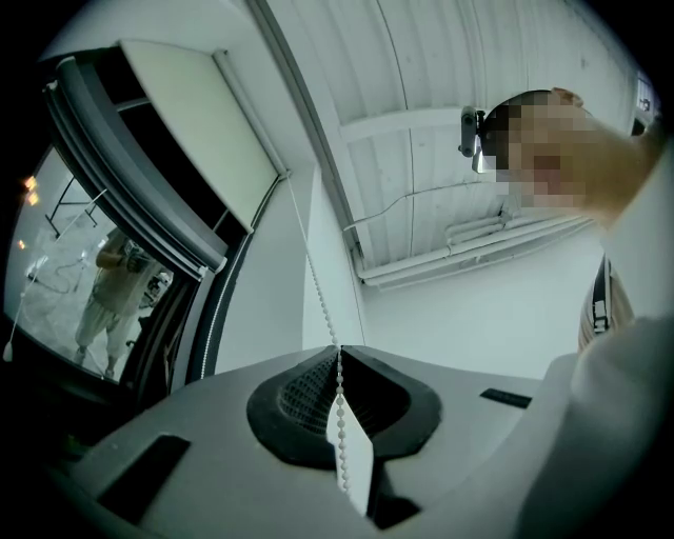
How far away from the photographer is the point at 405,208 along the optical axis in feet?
4.86

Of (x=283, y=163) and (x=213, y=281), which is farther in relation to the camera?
(x=283, y=163)

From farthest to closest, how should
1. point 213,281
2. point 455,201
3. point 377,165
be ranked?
1. point 455,201
2. point 377,165
3. point 213,281

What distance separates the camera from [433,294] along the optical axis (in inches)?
68.80

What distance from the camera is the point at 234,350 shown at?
28.6 centimetres

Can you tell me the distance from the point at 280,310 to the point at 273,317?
2.2cm

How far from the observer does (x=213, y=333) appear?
302mm

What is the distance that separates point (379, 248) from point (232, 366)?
1890 mm

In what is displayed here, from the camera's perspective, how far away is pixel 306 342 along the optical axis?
271 mm

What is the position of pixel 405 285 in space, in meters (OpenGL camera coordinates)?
(0.839, -0.212, -1.902)

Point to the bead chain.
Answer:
[312, 268]

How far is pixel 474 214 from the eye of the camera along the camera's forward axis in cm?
151.8

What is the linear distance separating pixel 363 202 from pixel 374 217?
8.55 inches

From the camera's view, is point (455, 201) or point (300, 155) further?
point (455, 201)

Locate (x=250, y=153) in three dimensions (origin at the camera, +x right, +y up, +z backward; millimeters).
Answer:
(-395, 517, -564)

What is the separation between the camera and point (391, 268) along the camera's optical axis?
1563 millimetres

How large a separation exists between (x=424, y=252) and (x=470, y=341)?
1246 mm

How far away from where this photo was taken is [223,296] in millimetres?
360
